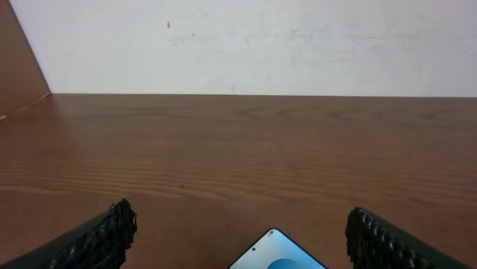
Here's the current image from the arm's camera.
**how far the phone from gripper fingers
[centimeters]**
17.7cm.

